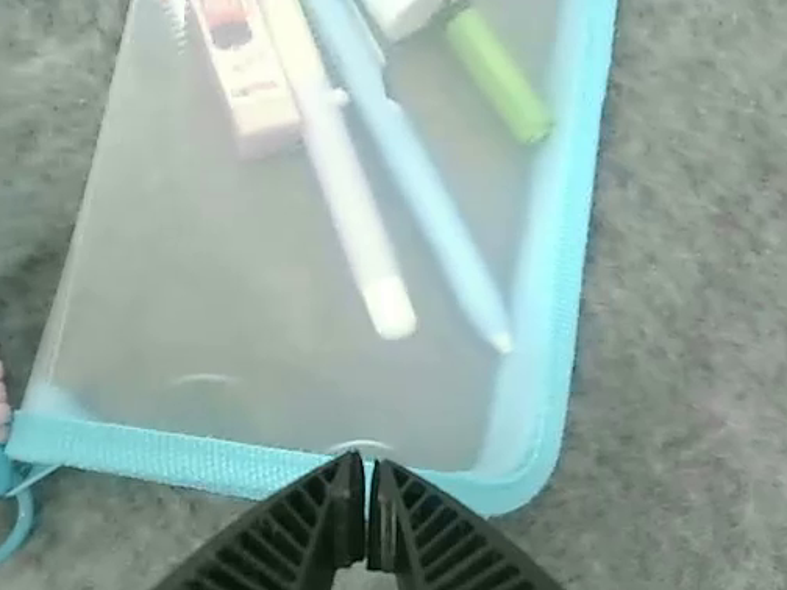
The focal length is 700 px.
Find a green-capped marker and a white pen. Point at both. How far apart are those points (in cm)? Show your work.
Green-capped marker: at (477, 46), depth: about 20.1 cm
White pen: at (331, 149), depth: about 19.0 cm
Difference across the image: about 5.2 cm
Depth difference = 20.1 - 19.0 = 1.1 cm
Distance = sqrt(difference across the image^2 + depth difference^2) = sqrt(5.2^2 + 1.1^2) = 5.3 cm
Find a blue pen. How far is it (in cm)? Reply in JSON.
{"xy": [341, 31], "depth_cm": 19.3}
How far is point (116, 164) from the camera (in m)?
0.180
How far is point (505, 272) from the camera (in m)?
0.195
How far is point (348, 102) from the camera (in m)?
0.192
